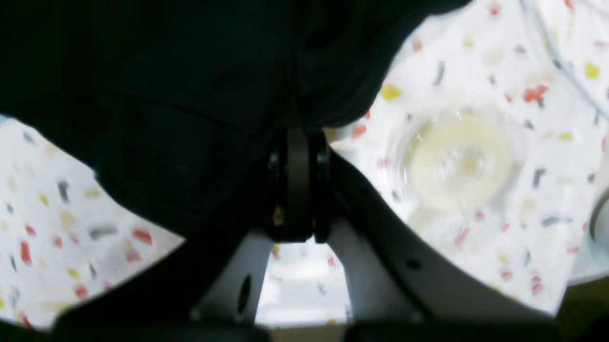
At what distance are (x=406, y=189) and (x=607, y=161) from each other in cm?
13.9

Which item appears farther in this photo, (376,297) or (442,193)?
(442,193)

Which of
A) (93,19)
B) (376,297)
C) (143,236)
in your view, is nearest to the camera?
(376,297)

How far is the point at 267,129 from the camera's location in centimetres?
14.7

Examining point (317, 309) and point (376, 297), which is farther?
point (317, 309)

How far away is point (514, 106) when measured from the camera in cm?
15.9

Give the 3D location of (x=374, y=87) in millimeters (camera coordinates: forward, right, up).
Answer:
(146, 39, 47)

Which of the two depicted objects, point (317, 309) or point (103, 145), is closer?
point (103, 145)

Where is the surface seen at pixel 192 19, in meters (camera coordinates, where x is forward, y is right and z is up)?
(0.132, -0.057, 0.077)

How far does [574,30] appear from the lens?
0.148 metres

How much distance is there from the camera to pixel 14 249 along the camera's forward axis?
0.562ft

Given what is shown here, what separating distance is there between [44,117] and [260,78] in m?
0.122

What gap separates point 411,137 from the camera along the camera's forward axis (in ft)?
0.532

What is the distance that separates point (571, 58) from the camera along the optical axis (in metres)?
0.153

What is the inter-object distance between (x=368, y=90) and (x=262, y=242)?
103 millimetres

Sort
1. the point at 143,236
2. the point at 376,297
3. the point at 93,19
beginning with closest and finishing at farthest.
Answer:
the point at 376,297 < the point at 93,19 < the point at 143,236

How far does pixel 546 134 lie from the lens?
165mm

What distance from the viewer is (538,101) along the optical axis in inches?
6.27

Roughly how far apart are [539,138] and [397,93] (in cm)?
10.0

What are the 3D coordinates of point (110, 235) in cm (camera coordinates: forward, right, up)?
(17.2, -12.9, -4.3)

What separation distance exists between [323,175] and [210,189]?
0.090 meters

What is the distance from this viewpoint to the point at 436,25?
145 mm

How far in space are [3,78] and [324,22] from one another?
17.4 centimetres
